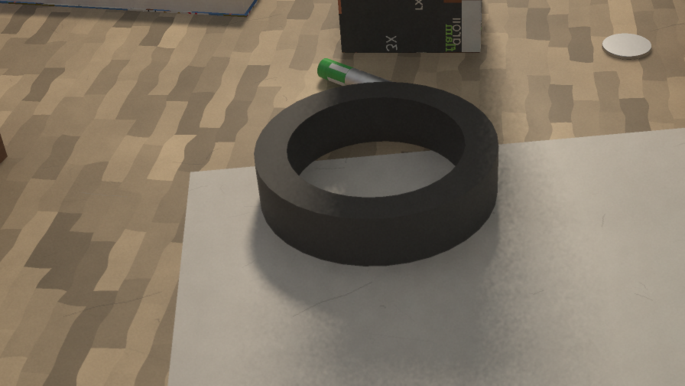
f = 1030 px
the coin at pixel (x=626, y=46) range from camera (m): 0.538
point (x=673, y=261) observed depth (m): 0.403
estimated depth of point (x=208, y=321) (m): 0.393
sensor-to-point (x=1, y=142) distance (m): 0.491
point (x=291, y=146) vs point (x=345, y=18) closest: point (x=291, y=146)
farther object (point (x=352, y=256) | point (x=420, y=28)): point (x=420, y=28)
